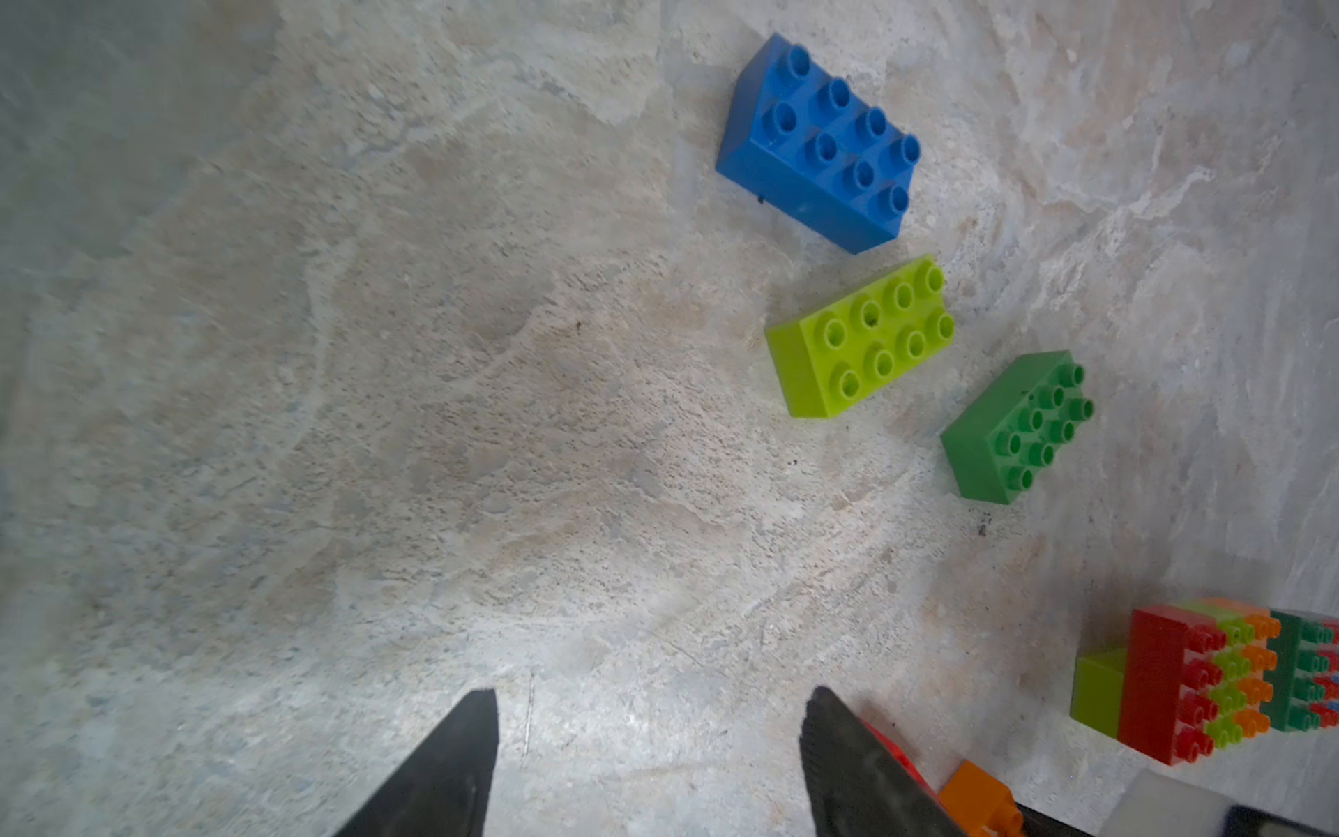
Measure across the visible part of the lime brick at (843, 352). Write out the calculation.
True size ≈ 6.4 cm
Endpoints: (781, 382), (944, 305)
Size in the image = √((944 − 781)² + (382 − 305)²) = 180 px
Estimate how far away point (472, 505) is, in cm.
12.6
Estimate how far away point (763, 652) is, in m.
0.164
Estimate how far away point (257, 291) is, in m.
0.106
